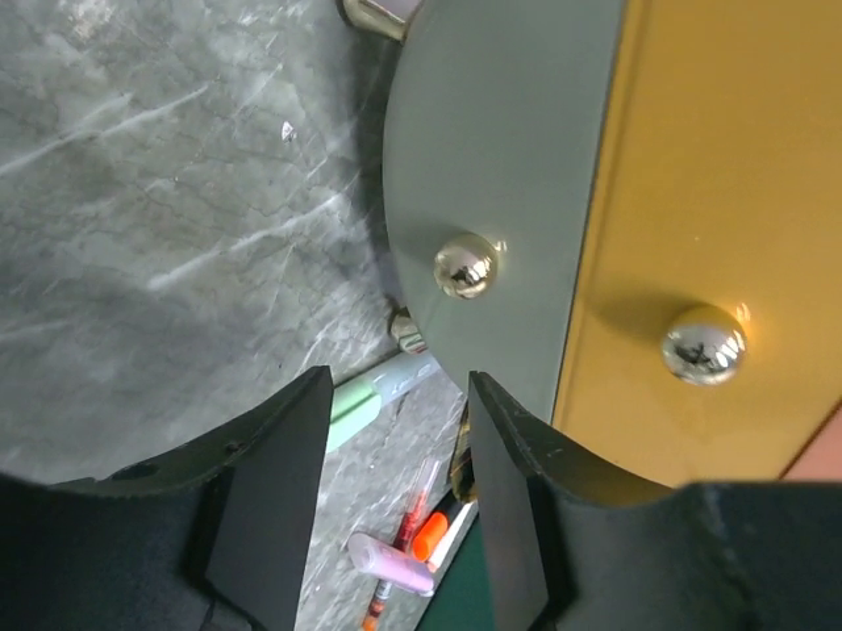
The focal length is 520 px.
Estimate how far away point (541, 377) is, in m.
0.205
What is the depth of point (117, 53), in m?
0.118
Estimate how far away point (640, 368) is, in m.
0.175
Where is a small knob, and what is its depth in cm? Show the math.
Pixel: (466, 264)
Edges: (444, 292), (486, 240)
Size in pixels = sqrt((486 - 444)**2 + (292 - 240)**2) = 67 px
Physical size ~ 2.3 cm
Distance = focal length * physical size / size in pixels = 520 * 2.3 / 67 = 17.9 cm
